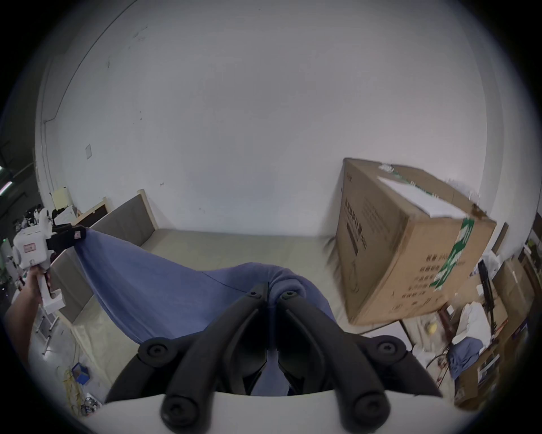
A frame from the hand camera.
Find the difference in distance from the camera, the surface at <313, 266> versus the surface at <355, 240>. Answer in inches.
7.5 inches
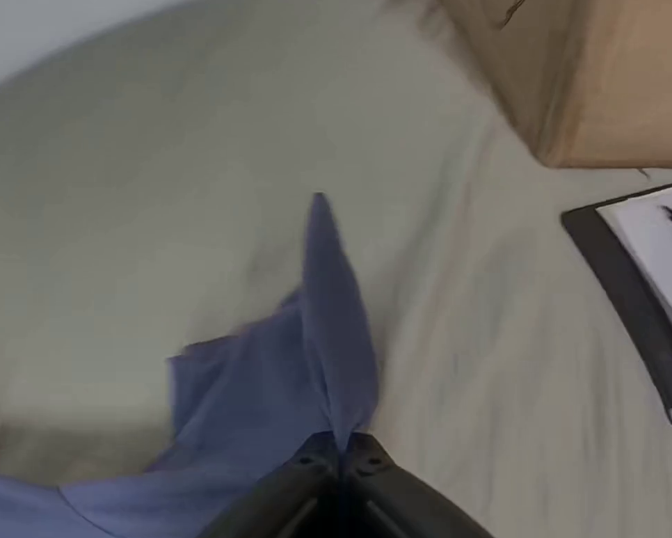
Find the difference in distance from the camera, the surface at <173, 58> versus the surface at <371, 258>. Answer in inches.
8.4 inches
